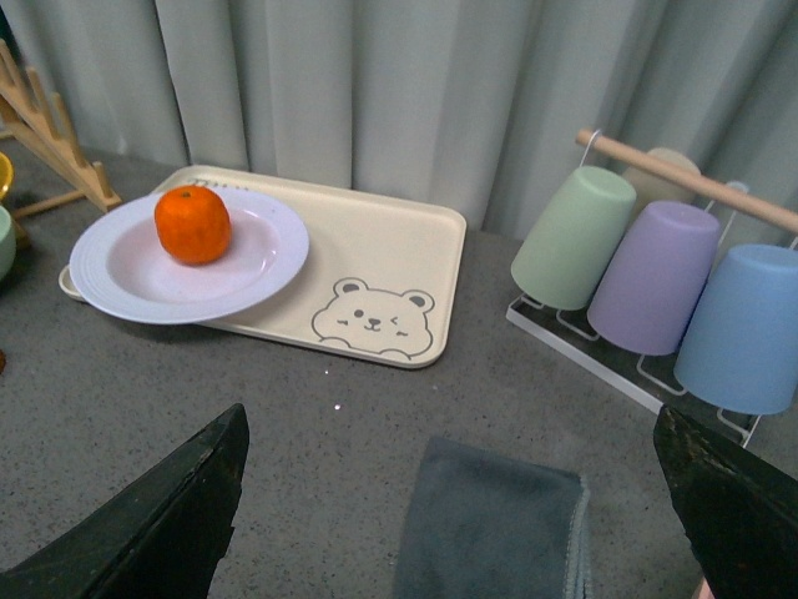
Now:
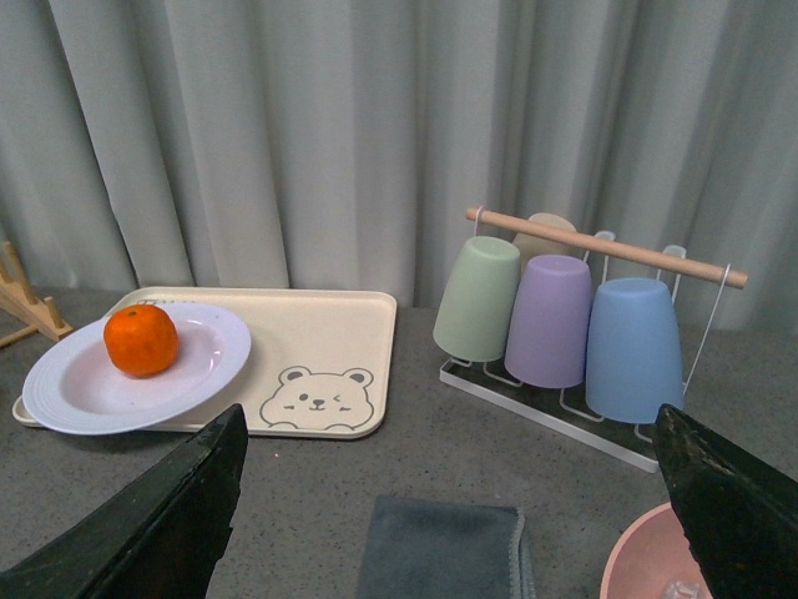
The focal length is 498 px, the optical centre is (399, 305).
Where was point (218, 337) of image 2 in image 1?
[274, 234]
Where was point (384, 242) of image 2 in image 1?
[464, 154]
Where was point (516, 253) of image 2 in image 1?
[632, 194]
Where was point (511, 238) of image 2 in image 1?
[621, 173]
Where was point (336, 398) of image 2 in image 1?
[393, 320]
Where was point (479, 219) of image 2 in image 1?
[592, 145]
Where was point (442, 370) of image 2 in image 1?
[510, 307]
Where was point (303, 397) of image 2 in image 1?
[358, 313]
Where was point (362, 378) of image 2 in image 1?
[422, 302]
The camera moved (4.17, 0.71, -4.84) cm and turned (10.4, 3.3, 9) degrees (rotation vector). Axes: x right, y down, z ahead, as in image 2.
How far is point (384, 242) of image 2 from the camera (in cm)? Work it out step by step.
Same point in image 1: (464, 154)
Lens distortion: small
Without the rotation = (464, 154) rotated by (-10.4, -3.3, -9) degrees = (417, 243)
Disparity in x = 417 - 384 = 33 px
Pixels from centre = 417 - 399 = 18 px
Depth = (focal length × move right - pixels from centre × move ahead) / disparity = (498 × 4.17 - 18 × (-4.84)) / 33 = (2076.66 - (-87.12)) / 33 = 2163.78 / 33 = 65.6 cm
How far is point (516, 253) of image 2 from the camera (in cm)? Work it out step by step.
Same point in image 1: (632, 194)
Lens distortion: small
Without the rotation = (632, 194) rotated by (-10.4, -3.3, -9) degrees = (580, 257)
Disparity in x = 580 - 516 = 64 px
Pixels from centre = 580 - 399 = 181 px
Depth = (focal length × move right - pixels from centre × move ahead) / disparity = (498 × 4.17 - 181 × (-4.84)) / 64 = (2076.66 - (-876.04)) / 64 = 2952.7 / 64 = 46.1 cm
